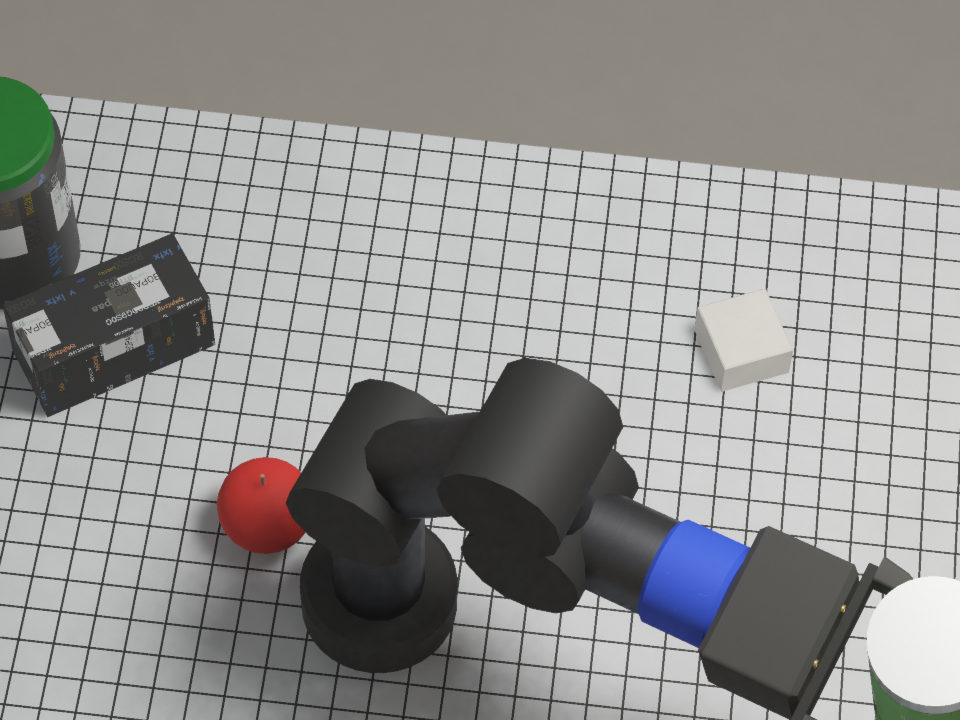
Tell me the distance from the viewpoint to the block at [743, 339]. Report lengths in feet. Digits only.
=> 6.4
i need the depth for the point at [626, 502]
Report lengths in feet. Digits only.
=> 5.5
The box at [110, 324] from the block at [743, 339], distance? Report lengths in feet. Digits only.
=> 1.3
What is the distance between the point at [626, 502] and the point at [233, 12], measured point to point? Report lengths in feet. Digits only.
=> 5.2
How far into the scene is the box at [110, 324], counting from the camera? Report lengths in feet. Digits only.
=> 6.3
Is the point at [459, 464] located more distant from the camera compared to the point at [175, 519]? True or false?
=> False.
